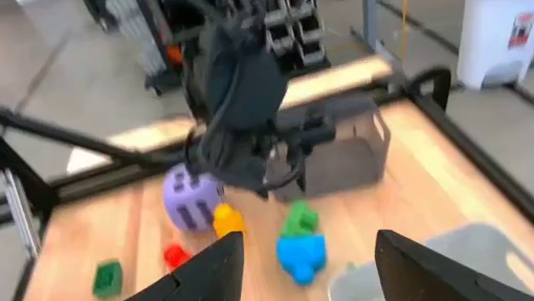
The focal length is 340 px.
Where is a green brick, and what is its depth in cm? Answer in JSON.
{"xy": [108, 283], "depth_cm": 47.4}
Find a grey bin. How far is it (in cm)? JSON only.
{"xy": [345, 162], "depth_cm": 56.0}
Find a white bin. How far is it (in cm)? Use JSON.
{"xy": [506, 19], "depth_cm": 165.7}
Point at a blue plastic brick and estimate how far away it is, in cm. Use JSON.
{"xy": [301, 251], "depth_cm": 43.4}
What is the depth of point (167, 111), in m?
2.390
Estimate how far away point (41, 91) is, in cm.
308.0
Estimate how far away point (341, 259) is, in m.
0.451
